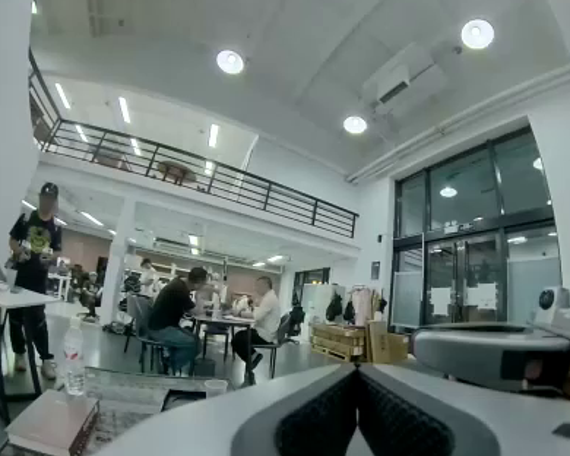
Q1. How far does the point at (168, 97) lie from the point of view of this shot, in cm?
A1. 460.6 cm.

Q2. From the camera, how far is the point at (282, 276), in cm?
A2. 747.8 cm.

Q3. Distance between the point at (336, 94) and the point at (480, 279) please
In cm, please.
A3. 494.5 cm.

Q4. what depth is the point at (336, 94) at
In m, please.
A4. 4.727 m.

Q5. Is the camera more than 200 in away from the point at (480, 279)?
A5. No.

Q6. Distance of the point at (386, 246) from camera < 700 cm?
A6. Yes.

